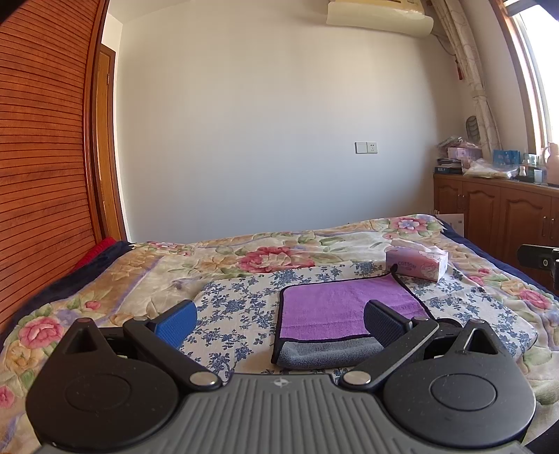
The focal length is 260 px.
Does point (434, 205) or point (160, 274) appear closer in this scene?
point (160, 274)

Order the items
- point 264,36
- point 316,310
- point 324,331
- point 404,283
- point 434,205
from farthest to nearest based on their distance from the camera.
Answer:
point 434,205 → point 264,36 → point 404,283 → point 316,310 → point 324,331

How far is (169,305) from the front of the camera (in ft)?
2.02

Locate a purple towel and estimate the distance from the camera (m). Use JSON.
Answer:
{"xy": [335, 311], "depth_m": 0.491}

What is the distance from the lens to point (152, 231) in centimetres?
190.4

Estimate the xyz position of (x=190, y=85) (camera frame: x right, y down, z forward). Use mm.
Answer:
(-675, -1167, 1592)

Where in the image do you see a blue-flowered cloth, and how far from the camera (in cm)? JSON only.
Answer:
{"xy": [241, 304], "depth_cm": 56.8}

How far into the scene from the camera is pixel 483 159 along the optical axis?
4.521 ft

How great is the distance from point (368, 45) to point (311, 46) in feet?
1.52

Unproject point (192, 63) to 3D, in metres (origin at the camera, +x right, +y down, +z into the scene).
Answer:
(-0.676, -1.349, 1.539)

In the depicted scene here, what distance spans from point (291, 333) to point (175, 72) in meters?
2.01

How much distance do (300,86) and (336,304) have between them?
5.475ft

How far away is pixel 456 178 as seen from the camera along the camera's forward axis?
149.9 centimetres

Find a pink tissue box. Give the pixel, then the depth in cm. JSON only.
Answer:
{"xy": [418, 264], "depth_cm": 58.2}

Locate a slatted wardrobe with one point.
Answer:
(42, 175)

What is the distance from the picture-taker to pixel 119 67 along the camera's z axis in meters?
1.50

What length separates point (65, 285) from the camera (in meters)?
0.57

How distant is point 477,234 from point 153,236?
2366 millimetres

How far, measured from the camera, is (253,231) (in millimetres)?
1917

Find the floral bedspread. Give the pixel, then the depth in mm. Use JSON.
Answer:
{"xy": [273, 255], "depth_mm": 943}

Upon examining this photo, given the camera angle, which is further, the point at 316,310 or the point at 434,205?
the point at 434,205

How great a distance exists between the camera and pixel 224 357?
380 mm
